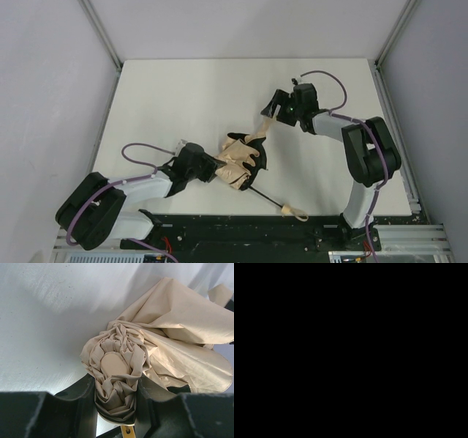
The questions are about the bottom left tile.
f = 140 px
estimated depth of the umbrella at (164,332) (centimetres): 16.6
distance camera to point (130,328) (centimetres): 13.9
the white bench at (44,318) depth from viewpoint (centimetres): 9.4
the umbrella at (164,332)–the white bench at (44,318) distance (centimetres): 12.7
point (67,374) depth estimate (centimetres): 13.3
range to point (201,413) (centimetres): 3.1
